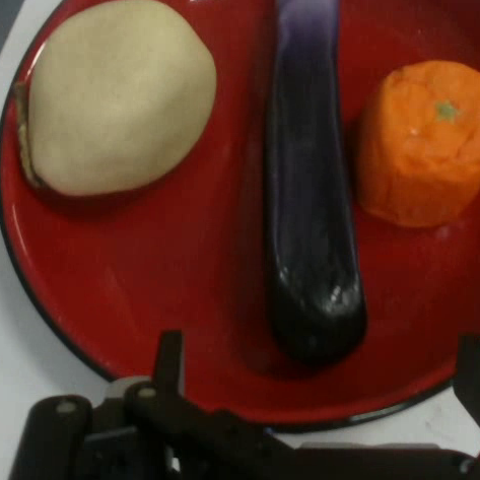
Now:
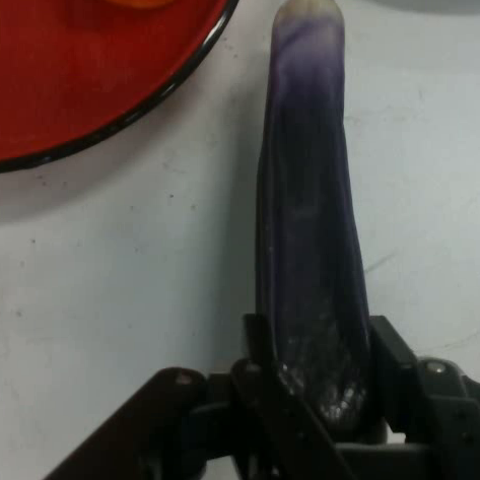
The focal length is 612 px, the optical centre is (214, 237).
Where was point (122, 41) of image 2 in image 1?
[393, 259]
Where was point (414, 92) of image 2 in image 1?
out of view
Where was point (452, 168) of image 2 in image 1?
out of view
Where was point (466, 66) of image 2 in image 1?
out of view
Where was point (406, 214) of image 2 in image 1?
out of view
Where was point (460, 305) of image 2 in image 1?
out of view
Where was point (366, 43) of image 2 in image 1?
out of view
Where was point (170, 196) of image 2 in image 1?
hidden
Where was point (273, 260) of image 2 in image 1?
moved
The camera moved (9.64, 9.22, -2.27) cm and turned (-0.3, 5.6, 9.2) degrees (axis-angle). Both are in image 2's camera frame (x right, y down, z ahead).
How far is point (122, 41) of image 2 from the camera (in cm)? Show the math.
Same point in image 1: (393, 259)
Lens distortion: small
Corrected for the turn = (393, 259) rotated by (0.3, -5.6, -9.2) degrees = (331, 232)
Parallax in x = 331 − 122 = 209 px
Pixels from centre = 331 − 214 = 117 px
Depth = (focal length × move right − pixels from centre × move ahead) ÷ parallax = (612 × 9.64 − 117 × (-2.27)) ÷ 209 = (5899.68 − (-265.59)) ÷ 209 = 6165.27 ÷ 209 = 29.5 cm
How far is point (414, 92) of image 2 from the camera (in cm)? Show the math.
Same point in image 1: out of view, so can't triangulate
Estimated depth ≈ 28.0 cm
